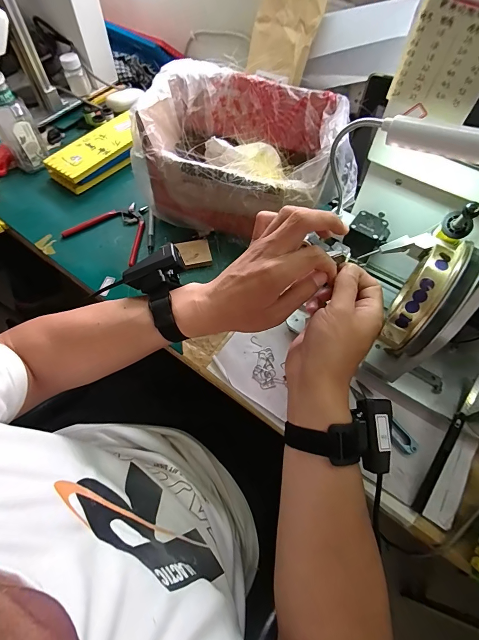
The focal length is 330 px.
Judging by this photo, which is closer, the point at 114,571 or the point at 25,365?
the point at 114,571

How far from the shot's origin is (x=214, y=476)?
471 mm

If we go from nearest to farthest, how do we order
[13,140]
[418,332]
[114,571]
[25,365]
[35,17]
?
[114,571] → [418,332] → [25,365] → [13,140] → [35,17]

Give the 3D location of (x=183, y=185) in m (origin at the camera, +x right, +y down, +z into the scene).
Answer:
(-0.084, -0.200, 0.493)

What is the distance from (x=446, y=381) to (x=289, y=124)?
43.9 centimetres

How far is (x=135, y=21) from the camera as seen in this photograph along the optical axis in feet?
2.799

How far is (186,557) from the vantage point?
33.4 cm

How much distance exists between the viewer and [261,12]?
2.012 feet

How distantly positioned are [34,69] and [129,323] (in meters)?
0.609

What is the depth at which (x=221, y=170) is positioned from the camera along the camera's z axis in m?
0.461

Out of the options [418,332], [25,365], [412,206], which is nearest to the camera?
[418,332]

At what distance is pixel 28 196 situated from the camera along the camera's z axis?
0.586 m

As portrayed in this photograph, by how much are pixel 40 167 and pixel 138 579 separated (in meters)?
0.680

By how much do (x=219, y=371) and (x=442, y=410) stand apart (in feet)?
0.916

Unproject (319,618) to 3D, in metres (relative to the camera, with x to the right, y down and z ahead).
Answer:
(0.065, 0.244, 0.263)

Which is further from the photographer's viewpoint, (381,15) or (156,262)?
(381,15)

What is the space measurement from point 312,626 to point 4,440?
11.94 inches

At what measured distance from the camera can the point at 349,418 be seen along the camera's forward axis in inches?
11.60

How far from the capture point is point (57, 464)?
306mm

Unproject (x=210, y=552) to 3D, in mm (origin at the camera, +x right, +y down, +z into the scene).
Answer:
(-32, 255, 355)

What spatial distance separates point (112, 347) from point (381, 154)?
1.211 ft

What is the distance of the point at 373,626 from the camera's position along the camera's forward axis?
25.9 centimetres

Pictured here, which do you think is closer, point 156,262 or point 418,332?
point 418,332
